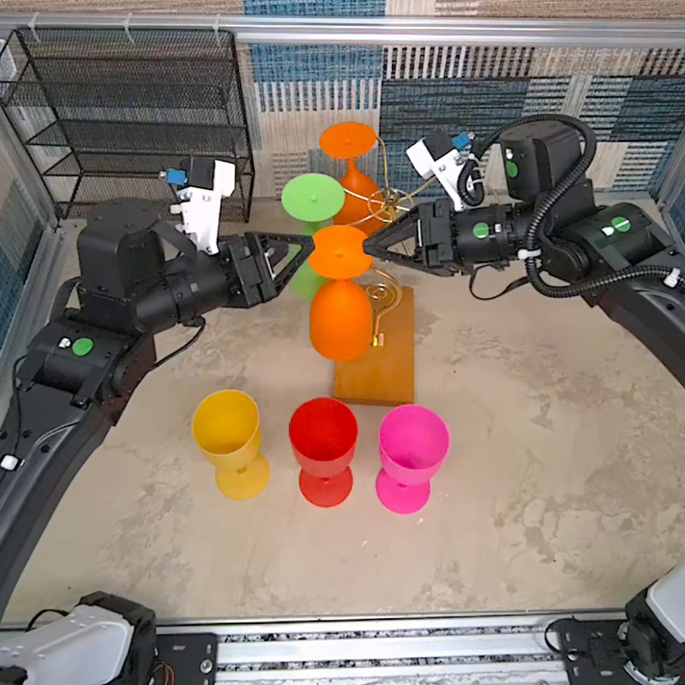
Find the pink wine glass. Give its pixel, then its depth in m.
(415, 441), 0.811 m
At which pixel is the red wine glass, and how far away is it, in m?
(323, 448), 0.750 m
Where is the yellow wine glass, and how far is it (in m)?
(220, 427), 0.806 m
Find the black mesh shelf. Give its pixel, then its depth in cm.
(121, 111), 111.0 cm
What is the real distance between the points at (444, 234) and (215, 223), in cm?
21.7
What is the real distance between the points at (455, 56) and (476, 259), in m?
0.533
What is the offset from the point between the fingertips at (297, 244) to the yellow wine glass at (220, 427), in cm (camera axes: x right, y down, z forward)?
-10.5, 22.6, 13.3
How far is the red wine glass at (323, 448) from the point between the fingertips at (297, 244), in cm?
24.9
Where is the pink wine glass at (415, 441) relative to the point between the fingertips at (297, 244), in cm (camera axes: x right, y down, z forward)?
14.1, 24.5, 13.7
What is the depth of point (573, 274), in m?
0.536
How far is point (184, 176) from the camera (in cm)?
60.1
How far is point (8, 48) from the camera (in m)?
0.918
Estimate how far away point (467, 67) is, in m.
1.067
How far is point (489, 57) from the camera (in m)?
1.054
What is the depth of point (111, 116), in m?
1.123
